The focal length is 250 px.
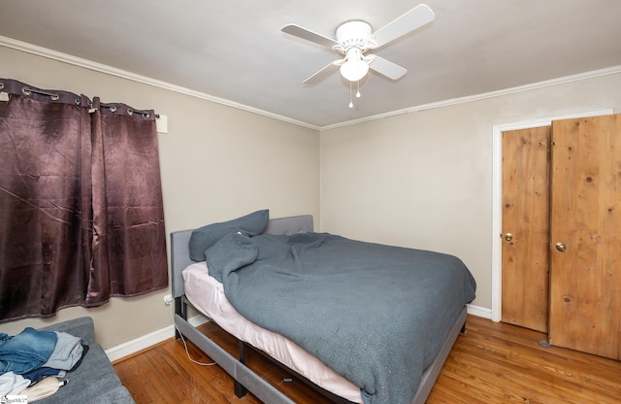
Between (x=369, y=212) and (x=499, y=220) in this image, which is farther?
(x=369, y=212)

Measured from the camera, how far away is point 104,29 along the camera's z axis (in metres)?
1.68

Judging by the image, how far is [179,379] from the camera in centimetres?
203

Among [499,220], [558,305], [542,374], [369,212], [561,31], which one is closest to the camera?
[561,31]

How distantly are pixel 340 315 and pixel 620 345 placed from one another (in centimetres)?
265

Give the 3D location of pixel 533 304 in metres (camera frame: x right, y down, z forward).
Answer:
(2.35, 1.08, 2.69)

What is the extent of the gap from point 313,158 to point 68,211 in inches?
124

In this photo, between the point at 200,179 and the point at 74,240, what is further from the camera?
the point at 200,179

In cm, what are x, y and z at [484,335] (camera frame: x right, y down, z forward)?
(178, 136, 260)

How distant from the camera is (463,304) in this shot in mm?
2354

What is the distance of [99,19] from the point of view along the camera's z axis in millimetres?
1587

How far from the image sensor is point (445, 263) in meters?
2.38

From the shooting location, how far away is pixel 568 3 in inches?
57.1

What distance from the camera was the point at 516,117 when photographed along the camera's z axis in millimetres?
2713

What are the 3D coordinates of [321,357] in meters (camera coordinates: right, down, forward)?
(0.06, 0.78, 1.28)

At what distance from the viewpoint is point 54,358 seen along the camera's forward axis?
148 centimetres

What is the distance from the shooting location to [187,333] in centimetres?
234

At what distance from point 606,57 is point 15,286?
4.85 meters

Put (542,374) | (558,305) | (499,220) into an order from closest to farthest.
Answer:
(542,374)
(558,305)
(499,220)

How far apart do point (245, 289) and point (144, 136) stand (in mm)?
1699

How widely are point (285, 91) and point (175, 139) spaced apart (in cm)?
126

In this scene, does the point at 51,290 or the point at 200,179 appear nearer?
the point at 51,290

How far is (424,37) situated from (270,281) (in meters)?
2.08
